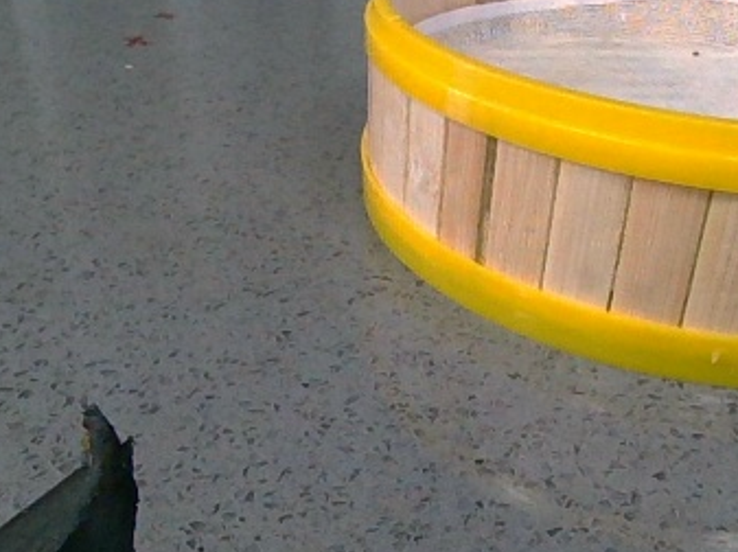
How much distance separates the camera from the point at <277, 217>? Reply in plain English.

28.8cm.

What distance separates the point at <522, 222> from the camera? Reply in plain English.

Looks like 21.9cm.

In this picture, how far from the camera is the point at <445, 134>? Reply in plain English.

Maybe 22.7cm.

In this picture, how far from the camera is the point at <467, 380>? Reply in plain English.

Its depth is about 21.6cm.

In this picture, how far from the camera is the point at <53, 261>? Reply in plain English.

About 26.3cm from the camera.

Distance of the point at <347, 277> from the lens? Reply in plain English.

I'd estimate 25.7cm.

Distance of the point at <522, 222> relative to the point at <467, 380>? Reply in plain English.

My estimate is 4.2cm.

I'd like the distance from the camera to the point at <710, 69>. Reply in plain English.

34.2cm from the camera.

